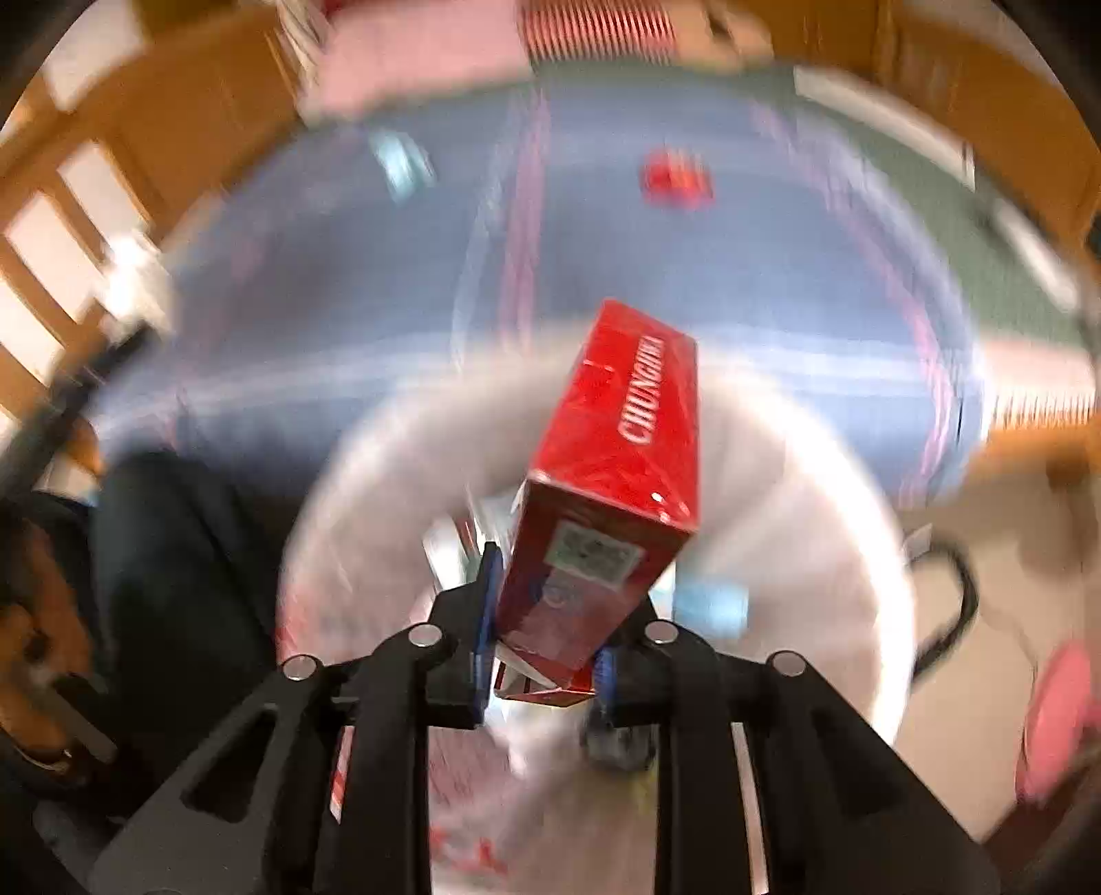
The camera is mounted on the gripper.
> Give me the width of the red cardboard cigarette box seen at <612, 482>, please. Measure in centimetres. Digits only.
2.5
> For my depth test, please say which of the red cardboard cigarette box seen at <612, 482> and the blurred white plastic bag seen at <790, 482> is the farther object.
blurred white plastic bag
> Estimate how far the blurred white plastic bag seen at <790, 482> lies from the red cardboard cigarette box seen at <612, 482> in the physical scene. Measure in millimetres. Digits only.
129
